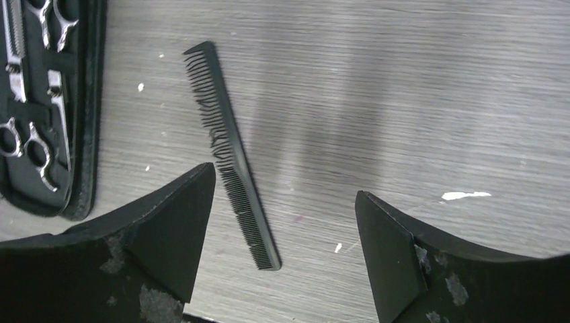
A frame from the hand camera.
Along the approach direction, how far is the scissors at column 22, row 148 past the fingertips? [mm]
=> 79 mm ahead.
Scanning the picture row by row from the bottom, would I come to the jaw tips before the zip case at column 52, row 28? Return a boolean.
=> True.
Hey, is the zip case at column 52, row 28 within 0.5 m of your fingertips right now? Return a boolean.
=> true
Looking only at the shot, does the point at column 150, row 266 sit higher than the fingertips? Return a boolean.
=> False.
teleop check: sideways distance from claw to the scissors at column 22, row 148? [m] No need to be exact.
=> 0.22 m to the left, approximately.
